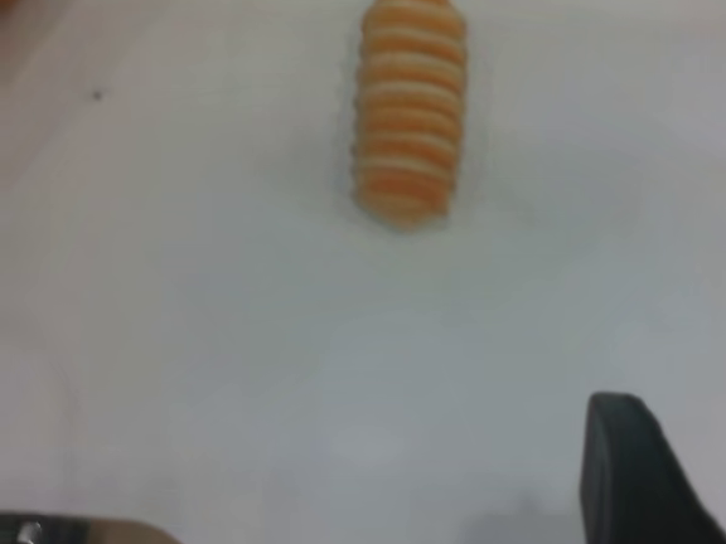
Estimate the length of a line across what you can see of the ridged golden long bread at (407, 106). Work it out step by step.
Physical span ≈ 6.1 cm
Edge pixels: (356, 105), (463, 109)
Span in the image = √((463 - 356)² + (109 - 105)²) = 107 px
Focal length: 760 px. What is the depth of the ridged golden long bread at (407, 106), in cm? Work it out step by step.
Distance from the camera = focal length · physical span / span in the image = 760 · 6.1 / 107 = 43.3 cm
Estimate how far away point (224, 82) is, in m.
0.477
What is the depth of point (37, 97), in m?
0.475
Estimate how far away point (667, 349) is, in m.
0.424
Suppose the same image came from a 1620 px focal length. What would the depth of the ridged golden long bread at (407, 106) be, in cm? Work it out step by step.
Distance from the camera = focal length · physical span / span in the image = 1620 · 6.1 / 107 = 92.4 cm
